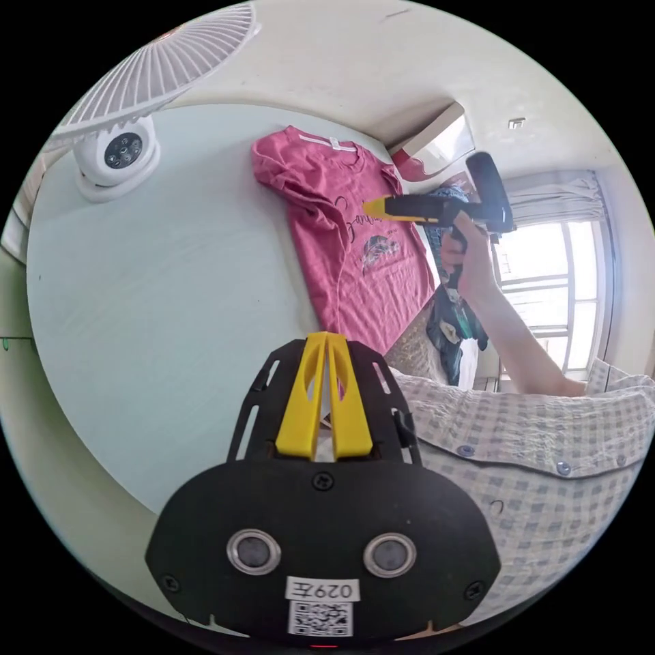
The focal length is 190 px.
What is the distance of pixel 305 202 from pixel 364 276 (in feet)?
0.624

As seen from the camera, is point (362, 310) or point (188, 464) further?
point (362, 310)

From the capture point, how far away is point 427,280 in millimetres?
617

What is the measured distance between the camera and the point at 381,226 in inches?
17.70

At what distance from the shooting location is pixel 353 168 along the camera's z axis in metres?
0.384

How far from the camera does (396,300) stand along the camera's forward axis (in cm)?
47.6

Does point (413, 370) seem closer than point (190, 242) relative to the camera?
No

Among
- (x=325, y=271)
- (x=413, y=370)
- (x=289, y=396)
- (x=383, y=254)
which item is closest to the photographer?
(x=289, y=396)

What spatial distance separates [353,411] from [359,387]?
1.3 cm

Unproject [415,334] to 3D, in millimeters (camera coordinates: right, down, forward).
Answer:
(514, 9, 1120)

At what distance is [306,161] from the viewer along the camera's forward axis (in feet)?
0.956

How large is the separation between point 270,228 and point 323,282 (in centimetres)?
12.4

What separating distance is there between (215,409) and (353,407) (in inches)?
8.75

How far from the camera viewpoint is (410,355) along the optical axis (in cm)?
110.6

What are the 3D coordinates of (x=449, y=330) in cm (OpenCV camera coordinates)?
(81.3, -1.8, 118.4)

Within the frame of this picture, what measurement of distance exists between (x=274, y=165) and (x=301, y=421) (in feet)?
1.174

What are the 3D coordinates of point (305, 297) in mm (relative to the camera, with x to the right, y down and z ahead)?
(-43, -56, 302)

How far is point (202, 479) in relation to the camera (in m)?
0.042

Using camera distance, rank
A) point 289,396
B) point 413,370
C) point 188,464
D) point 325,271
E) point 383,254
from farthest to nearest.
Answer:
1. point 413,370
2. point 383,254
3. point 325,271
4. point 188,464
5. point 289,396

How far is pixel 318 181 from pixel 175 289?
32.5 cm

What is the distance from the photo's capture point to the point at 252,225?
9.51 inches

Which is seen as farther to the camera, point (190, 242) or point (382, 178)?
point (382, 178)

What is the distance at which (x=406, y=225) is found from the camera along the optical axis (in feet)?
1.754
